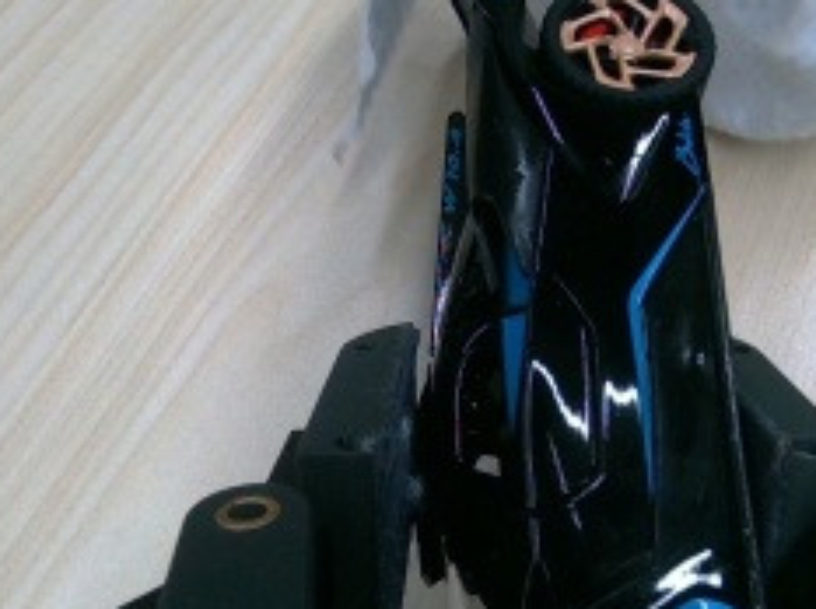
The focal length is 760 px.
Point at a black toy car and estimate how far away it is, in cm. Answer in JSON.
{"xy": [576, 421], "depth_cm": 7.4}
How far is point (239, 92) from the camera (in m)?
0.183
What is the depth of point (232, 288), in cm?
16.0
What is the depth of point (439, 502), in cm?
8.6
